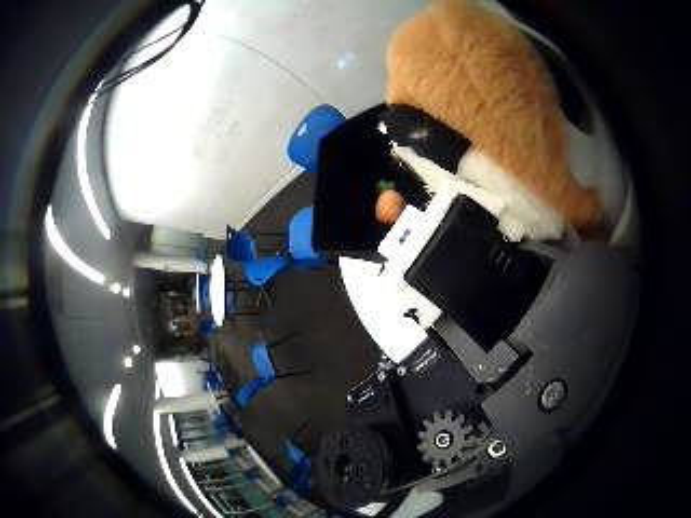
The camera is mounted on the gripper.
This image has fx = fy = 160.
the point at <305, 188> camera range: 218.0 centimetres
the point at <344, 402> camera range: 133.4 centimetres
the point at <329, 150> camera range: 34.8 centimetres
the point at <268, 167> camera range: 206.6 centimetres
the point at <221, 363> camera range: 366.2 centimetres
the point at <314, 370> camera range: 163.3 centimetres
